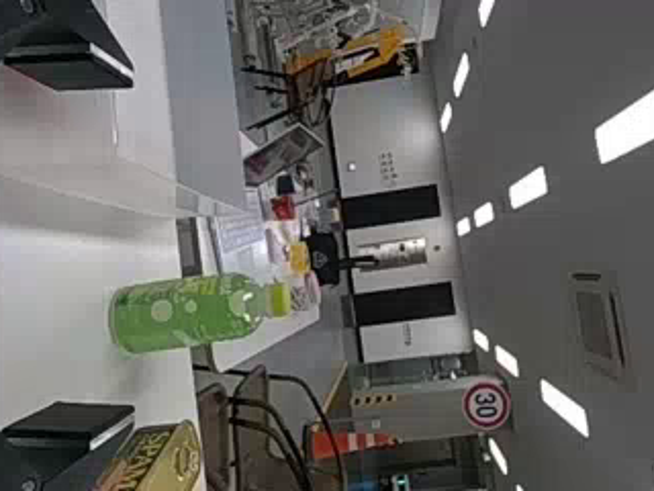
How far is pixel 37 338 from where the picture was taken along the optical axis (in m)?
0.312

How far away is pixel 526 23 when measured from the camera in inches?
162.40

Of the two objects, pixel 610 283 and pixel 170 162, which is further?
pixel 610 283

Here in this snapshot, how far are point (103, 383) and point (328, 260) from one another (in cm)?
154.6

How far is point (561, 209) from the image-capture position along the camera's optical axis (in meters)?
3.843

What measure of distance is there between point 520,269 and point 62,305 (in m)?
5.216

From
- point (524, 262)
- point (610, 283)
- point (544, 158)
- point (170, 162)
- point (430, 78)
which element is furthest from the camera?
point (430, 78)

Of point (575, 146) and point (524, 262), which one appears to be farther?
point (524, 262)

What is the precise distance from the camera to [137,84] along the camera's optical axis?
1.602 feet

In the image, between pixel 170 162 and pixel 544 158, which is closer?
pixel 170 162

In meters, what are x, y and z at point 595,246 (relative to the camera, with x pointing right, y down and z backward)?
(2.092, 0.008, -3.349)

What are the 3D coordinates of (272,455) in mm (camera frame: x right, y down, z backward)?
(-222, 869, -1846)

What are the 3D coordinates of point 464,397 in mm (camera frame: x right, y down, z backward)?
(1330, 1467, -4211)

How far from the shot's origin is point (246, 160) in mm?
917

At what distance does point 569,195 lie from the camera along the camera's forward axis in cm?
367.4

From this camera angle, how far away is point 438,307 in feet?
24.284

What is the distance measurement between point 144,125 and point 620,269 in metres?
3.454

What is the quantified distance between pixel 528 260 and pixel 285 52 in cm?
366.0

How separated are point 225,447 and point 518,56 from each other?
4469mm

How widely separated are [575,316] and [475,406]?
123.3 centimetres

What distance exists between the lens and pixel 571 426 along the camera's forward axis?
4.094 m

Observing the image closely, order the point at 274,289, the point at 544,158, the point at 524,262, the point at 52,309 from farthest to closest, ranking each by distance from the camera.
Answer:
the point at 524,262, the point at 544,158, the point at 274,289, the point at 52,309

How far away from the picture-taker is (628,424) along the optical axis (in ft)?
10.348
